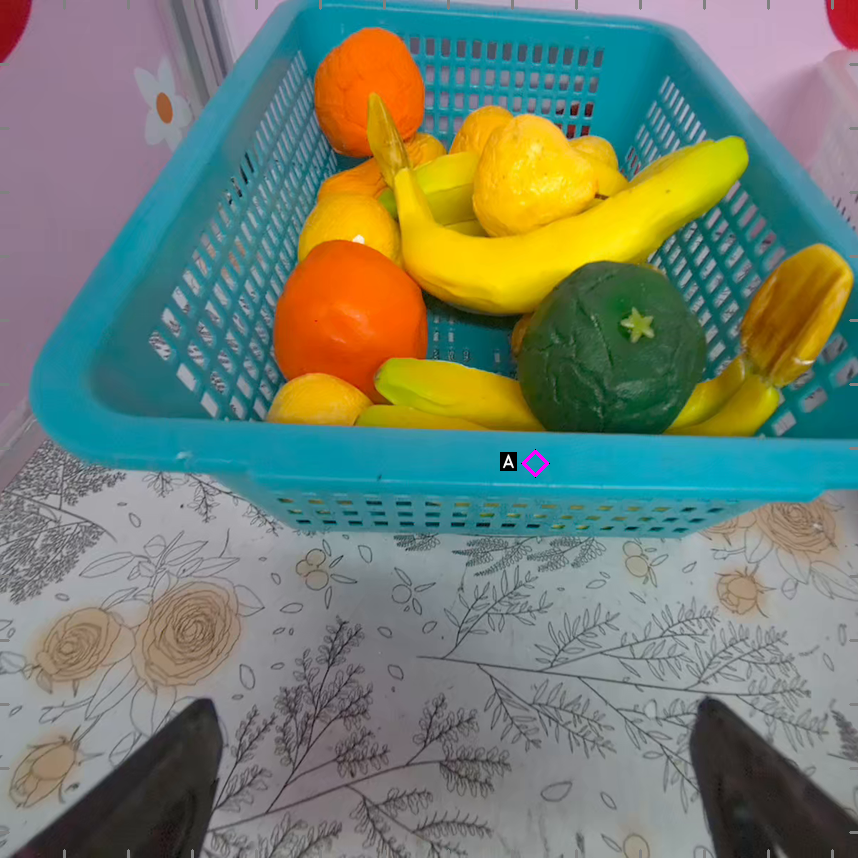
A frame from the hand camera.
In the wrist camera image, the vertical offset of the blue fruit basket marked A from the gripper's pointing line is 34 mm up.
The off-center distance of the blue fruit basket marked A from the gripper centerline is 20 mm right.
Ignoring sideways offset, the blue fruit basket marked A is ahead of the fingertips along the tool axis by 39 mm.
